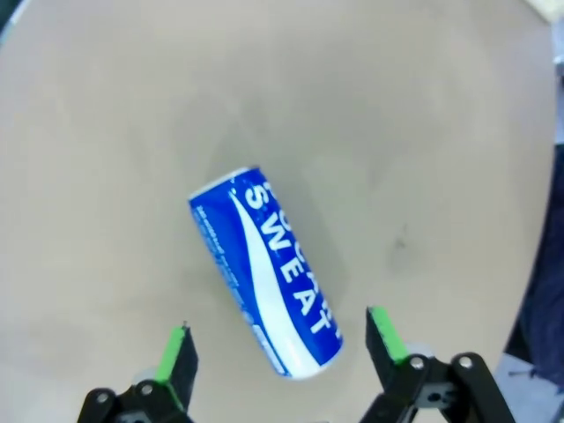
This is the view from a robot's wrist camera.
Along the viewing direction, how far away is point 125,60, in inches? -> 8.1
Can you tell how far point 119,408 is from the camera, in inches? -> 3.4
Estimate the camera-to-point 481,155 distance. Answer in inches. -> 10.3
